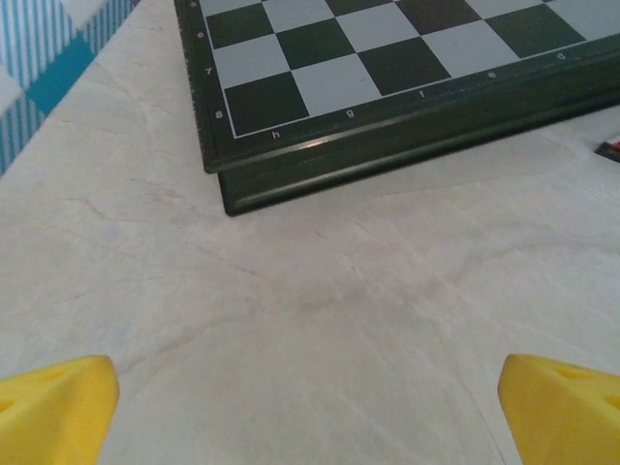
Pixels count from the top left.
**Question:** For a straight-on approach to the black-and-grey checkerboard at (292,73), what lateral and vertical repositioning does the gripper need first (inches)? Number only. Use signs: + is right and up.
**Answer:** (-0.3, +2.4)

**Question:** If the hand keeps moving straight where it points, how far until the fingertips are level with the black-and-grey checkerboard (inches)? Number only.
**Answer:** 6.5

